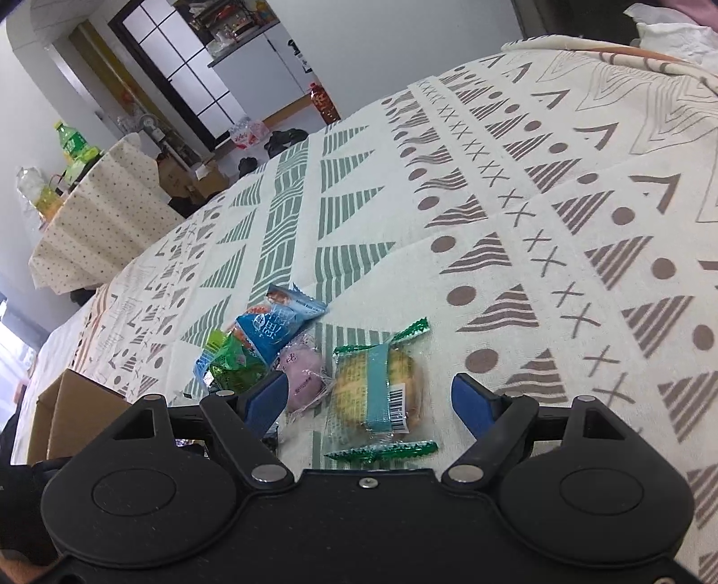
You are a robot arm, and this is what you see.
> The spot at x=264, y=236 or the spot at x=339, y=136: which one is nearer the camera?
spot at x=264, y=236
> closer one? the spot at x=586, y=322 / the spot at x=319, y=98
spot at x=586, y=322
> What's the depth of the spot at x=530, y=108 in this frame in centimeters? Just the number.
26.1
